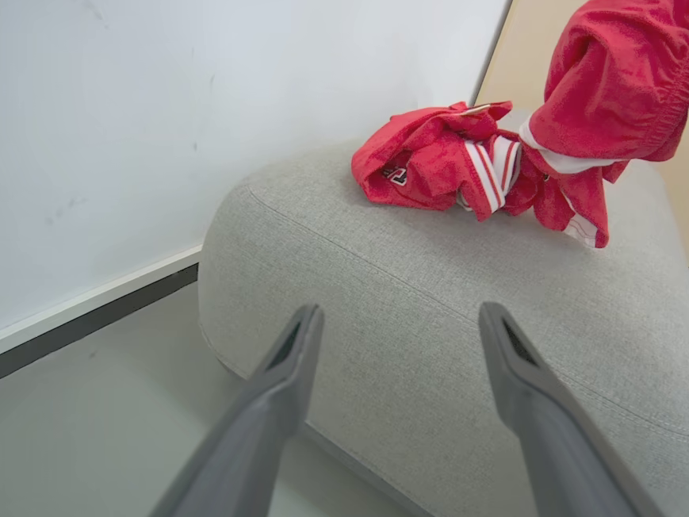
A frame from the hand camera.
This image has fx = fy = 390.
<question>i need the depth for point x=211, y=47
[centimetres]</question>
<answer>57.6 centimetres</answer>
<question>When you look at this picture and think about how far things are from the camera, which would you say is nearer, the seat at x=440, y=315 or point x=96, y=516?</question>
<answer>the seat at x=440, y=315</answer>
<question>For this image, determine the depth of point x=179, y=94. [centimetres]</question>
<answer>57.1 centimetres</answer>
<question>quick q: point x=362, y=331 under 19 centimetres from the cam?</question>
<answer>no</answer>
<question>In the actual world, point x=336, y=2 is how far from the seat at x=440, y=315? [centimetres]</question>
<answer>64.9 centimetres</answer>
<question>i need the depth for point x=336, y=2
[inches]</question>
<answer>28.3 inches</answer>
